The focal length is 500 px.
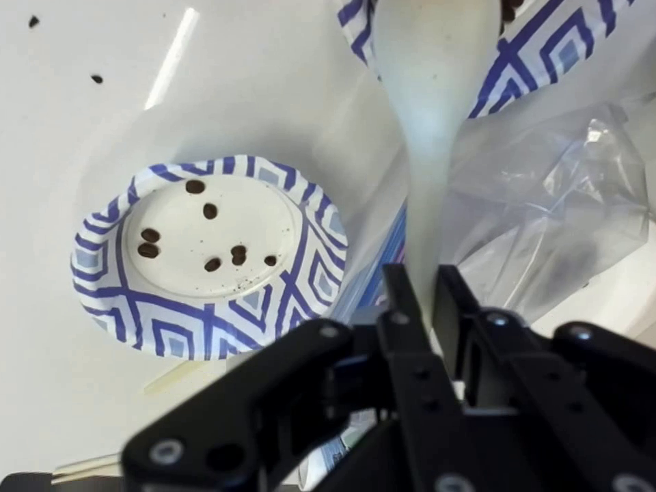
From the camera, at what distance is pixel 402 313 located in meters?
0.130

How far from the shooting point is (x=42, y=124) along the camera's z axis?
0.242m

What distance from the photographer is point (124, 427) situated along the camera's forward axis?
418mm

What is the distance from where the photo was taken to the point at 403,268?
0.162 m

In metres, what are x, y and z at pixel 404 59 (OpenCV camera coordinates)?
(0.022, -0.053, 0.144)

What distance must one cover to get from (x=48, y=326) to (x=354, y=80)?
0.816 feet

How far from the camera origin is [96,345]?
0.348 metres

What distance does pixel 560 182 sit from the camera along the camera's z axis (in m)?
0.290

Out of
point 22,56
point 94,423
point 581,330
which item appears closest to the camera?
point 581,330

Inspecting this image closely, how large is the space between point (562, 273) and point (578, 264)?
0.011 metres

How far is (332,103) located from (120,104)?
107 millimetres

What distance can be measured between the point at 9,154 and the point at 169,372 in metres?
0.200

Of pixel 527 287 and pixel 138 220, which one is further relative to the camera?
pixel 527 287

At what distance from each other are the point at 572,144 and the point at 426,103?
176 mm

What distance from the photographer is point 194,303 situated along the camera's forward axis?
0.334 meters

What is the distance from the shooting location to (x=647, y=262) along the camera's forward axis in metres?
0.405

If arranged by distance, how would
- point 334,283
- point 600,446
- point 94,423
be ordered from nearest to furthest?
1. point 600,446
2. point 334,283
3. point 94,423

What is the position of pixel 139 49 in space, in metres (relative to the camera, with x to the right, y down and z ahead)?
(-0.087, -0.090, 0.231)

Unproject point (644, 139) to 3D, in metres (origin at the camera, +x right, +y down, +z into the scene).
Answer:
(0.218, -0.074, 0.346)

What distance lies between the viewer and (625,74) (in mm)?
307

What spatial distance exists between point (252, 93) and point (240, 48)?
0.92 inches

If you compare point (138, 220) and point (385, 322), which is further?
point (138, 220)

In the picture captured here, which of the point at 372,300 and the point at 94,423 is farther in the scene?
the point at 94,423
